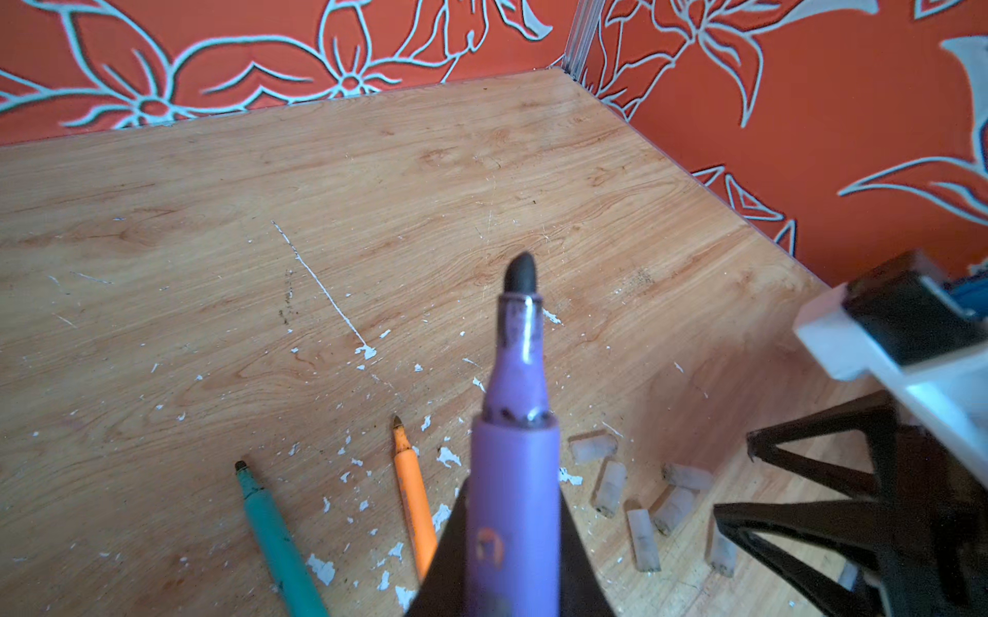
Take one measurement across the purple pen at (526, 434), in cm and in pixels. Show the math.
Actual size: about 1.4 cm
Opposite edges: (472, 434), (559, 435)
Apparent size = sqrt((559 - 472)^2 + (435 - 434)^2) = 87 px
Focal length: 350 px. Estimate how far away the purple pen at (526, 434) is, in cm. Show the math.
Depth = focal length * actual size / apparent size = 350 * 1.4 / 87 = 5.6 cm
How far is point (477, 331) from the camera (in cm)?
32.9
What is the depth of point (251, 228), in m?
0.344
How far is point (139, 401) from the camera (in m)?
0.246
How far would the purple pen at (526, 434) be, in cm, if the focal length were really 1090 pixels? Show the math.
Depth = focal length * actual size / apparent size = 1090 * 1.4 / 87 = 17.5 cm
